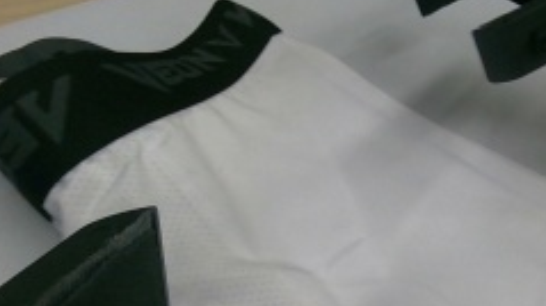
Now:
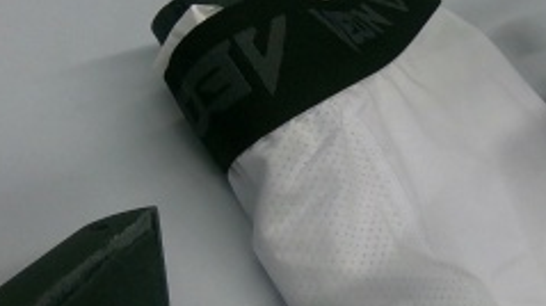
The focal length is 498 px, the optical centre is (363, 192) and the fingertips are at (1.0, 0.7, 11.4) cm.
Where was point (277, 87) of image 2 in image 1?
[64, 137]
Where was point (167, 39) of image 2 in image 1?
out of view
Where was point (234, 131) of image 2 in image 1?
[33, 182]
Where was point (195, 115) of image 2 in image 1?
[9, 177]
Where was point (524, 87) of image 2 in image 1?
[374, 92]
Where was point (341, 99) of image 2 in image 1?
[141, 135]
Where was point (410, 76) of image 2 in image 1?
[242, 103]
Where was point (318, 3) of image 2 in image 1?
[126, 57]
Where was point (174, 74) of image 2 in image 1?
out of view
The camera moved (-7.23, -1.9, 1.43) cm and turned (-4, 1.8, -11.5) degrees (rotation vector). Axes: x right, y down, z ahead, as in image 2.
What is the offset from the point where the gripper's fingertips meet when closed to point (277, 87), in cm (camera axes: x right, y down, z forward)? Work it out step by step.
Same point in image 1: (64, 137)
Lens distortion: small
Corrected for the turn = (64, 137) rotated by (4, -1.8, 11.5) degrees = (59, 38)
Parallax in x = 59 - 277 = -218 px
Pixels from centre = 59 - 363 = -304 px
Depth = (focal length · move right - pixels from centre · move ahead) / parallax = (498 · (-7.23) - (-304) · 1.43) / (-218) = (-3600.54 - (-434.72)) / (-218) = -3165.82 / (-218) = 14.5 cm
Right of the camera = (x - centre x) · depth / focal length = (277 - 363) · 14.5 / 498 = -2.5 cm
Down from the camera = (y - centre y) · depth / focal length = (87 - 192) · 14.5 / 498 = -3.1 cm
Offset = (right, down, depth) - fingertips = (-2.5, -3.1, 14.5) - (1.0, 0.7, 11.4) = (-3.5, -3.8, 3.1) cm
Is that point where the fingertips would close? no
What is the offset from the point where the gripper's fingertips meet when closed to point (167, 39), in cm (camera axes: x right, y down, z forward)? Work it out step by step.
Same point in image 1: out of view, so can't triangulate
Depth ≈ 14.7 cm
Right of the camera = (x - centre x) · depth / focal length = (167 - 363) · 14.7 / 498 = -5.8 cm
Down from the camera = (y - centre y) · depth / focal length = (39 - 192) · 14.7 / 498 = -4.5 cm
Offset = (right, down, depth) - fingertips = (-5.8, -4.5, 14.7) - (1.0, 0.7, 11.4) = (-6.8, -5.2, 3.3) cm
Is that point where the fingertips would close? no
